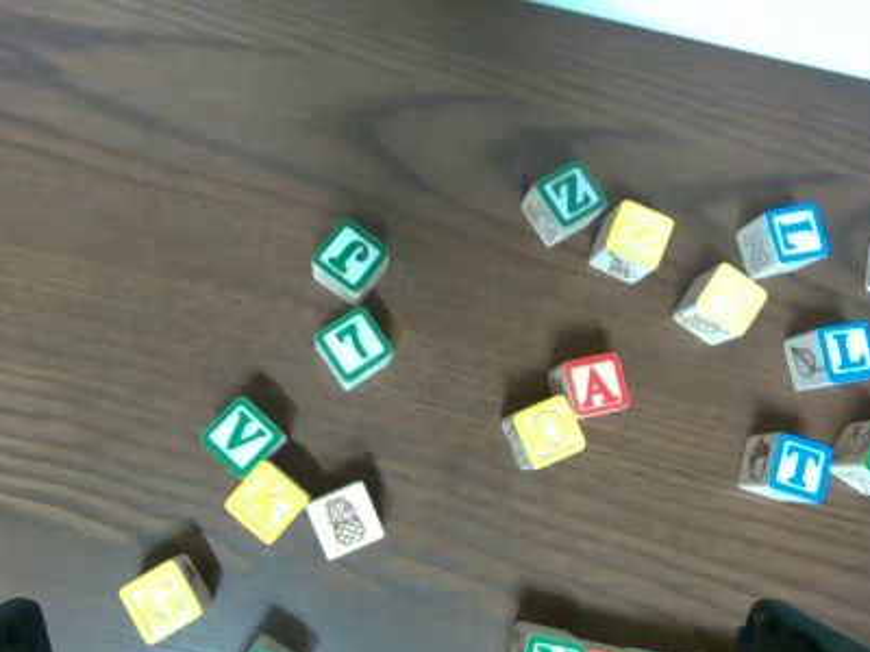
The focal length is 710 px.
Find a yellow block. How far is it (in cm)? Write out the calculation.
Pixel: (266, 500)
Endpoints: (246, 524), (288, 478)
Span in the image = sqrt((288 - 246)**2 + (524 - 478)**2) = 62 px
True span ~ 3.0 cm
Distance = focal length * true span / span in the image = 710 * 3.0 / 62 = 34.4 cm
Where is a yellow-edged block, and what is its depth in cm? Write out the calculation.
Pixel: (166, 596)
Endpoints: (133, 618), (200, 578)
Span in the image = sqrt((200 - 133)**2 + (618 - 578)**2) = 78 px
True span ~ 3.5 cm
Distance = focal length * true span / span in the image = 710 * 3.5 / 78 = 31.9 cm
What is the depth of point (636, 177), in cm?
40.9
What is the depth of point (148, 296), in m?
0.38
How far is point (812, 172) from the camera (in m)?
0.42
